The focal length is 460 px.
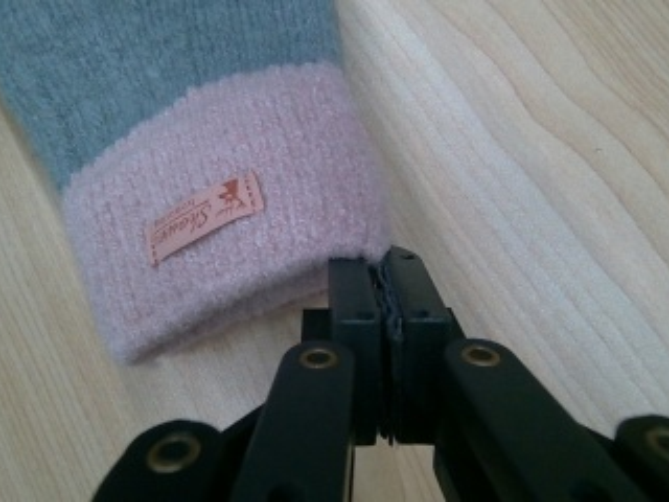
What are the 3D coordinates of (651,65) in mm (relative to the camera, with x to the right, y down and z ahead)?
(110, -64, 157)

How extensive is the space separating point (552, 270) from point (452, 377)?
0.10 metres

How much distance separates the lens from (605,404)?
0.453 feet

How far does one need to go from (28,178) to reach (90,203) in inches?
1.47

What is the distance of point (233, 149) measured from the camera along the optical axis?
13.2 centimetres

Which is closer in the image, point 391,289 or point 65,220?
point 391,289

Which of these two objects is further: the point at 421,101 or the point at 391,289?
the point at 421,101

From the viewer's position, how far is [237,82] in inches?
5.63

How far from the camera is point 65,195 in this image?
5.81 inches

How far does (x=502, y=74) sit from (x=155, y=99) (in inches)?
4.65

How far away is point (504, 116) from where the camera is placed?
15.5 centimetres

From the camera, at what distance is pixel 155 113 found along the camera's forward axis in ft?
0.48

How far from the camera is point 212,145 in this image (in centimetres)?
13.4

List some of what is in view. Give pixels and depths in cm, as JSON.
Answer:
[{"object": "orange label", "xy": [203, 218], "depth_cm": 12.6}, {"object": "pink cuff", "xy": [224, 237], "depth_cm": 11.3}]

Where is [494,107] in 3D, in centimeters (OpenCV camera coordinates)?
(5.5, -4.9, 15.6)

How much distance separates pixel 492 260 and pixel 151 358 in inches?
4.44

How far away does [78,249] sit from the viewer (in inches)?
5.49
